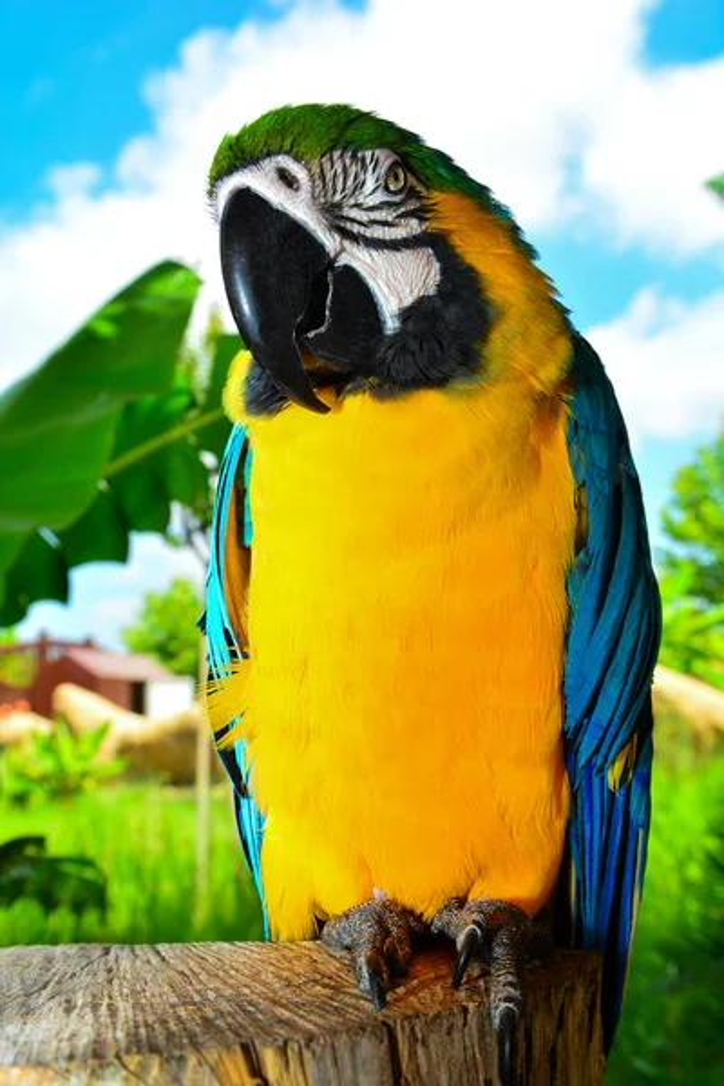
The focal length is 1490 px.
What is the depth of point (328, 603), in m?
0.634
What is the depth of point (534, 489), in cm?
64.3
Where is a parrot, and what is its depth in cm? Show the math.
Location: (419, 574)
Edge pixels: (346, 111), (505, 1081)
Span in the image = √((505 - 346)² + (1081 - 111)²) = 983 px
Actual span ≈ 42.0 cm
Depth = focal length · actual span / span in the image = 1490 · 42.0 / 983 = 63.7 cm
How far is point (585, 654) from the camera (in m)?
0.654
